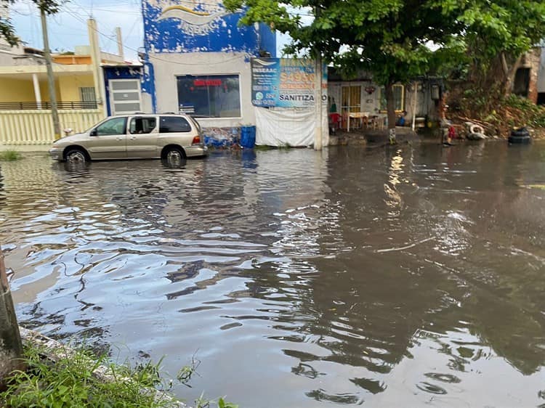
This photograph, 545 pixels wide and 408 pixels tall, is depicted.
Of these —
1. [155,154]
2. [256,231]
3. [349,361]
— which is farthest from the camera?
[155,154]

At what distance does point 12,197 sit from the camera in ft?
31.1

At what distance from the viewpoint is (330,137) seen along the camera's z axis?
19.9 meters

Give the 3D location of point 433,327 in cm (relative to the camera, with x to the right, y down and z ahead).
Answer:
(136, 104, 377)

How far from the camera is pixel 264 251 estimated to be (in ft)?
18.9

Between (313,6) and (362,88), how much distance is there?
290 inches

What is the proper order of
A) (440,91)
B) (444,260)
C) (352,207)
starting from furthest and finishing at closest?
(440,91), (352,207), (444,260)

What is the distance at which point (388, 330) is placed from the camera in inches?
147

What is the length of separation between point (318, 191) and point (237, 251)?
164 inches

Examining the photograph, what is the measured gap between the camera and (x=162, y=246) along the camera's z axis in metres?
6.02

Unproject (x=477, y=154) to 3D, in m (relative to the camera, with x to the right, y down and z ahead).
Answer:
(7.08, -1.72, 15.34)

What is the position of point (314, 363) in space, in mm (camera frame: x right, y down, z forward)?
(311, 1189, 3318)

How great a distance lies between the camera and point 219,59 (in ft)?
60.4

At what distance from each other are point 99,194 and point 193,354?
7.04 meters

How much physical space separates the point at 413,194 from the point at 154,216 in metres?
5.07

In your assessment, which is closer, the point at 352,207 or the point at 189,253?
the point at 189,253

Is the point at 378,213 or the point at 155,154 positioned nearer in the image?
the point at 378,213

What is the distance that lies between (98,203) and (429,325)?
22.8 feet

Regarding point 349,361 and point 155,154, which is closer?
point 349,361

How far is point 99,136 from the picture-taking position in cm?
1481

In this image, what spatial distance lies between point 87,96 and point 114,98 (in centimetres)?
649

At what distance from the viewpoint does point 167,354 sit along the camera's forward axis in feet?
11.2

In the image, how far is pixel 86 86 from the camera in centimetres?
2391
